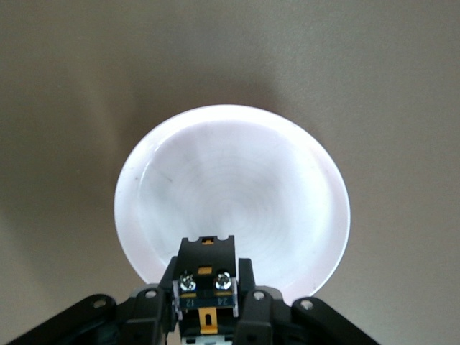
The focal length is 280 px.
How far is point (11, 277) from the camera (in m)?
0.275
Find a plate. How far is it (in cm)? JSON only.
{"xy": [221, 170], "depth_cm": 21.8}
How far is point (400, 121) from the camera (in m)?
0.197
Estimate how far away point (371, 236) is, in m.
0.226
